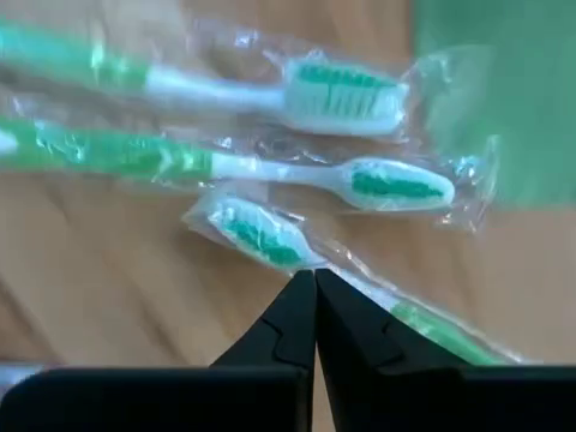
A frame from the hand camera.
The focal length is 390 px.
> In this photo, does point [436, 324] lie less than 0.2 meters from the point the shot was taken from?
yes
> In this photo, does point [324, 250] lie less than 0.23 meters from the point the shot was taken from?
yes
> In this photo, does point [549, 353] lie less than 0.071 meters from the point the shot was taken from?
no
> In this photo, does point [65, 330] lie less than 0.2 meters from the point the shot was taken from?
yes
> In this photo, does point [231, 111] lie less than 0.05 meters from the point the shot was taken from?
no
